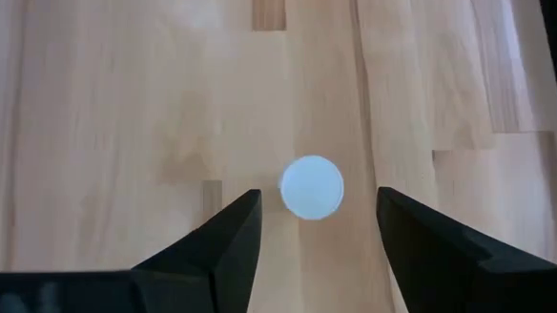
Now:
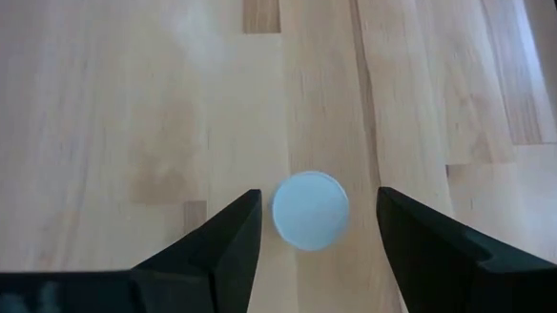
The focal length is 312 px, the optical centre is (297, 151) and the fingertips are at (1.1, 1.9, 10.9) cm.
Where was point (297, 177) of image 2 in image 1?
[300, 161]
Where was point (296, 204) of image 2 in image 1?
[300, 182]
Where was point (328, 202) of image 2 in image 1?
[326, 181]
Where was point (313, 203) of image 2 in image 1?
[313, 183]
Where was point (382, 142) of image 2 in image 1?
[376, 130]
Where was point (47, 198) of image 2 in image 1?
[84, 180]
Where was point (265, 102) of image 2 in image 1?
[272, 94]
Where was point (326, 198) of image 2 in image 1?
[325, 177]
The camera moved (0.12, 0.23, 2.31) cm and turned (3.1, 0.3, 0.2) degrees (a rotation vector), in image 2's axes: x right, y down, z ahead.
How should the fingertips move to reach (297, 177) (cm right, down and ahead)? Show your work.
Same point in image 1: (300, 161)
Lens distortion: small
Corrected for the turn = (300, 161) rotated by (-3.1, -0.3, -0.2) degrees = (298, 178)
Parallax in x = 298 - 297 = 1 px, too small to triangulate
Depth: about 10.4 cm
Right of the camera = (x - centre x) * depth / focal length = (297 - 297) * 10.4 / 312 = 0.0 cm
Down from the camera = (y - centre y) * depth / focal length = (177 - 151) * 10.4 / 312 = 0.9 cm
Offset = (right, down, depth) - fingertips = (0.0, 0.9, 10.4) - (1.1, 1.9, 10.9) = (-1.1, -1.0, -0.5) cm
If I closed now, would that point be between the fingertips? maybe
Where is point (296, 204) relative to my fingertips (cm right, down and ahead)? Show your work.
Same point in image 1: (300, 182)
Lens distortion: small
Corrected for the turn = (300, 182) rotated by (-3.1, -0.3, -0.2) degrees = (299, 199)
Parallax in y = 199 - 204 = -5 px, too small to triangulate
Depth: about 10.2 cm
Right of the camera = (x - centre x) * depth / focal length = (296 - 297) * 10.2 / 312 = 0.0 cm
Down from the camera = (y - centre y) * depth / focal length = (204 - 151) * 10.2 / 312 = 1.7 cm
Offset = (right, down, depth) - fingertips = (0.0, 1.7, 10.2) - (1.1, 1.9, 10.9) = (-1.1, -0.2, -0.7) cm
If I closed now, would that point be between the fingertips? yes
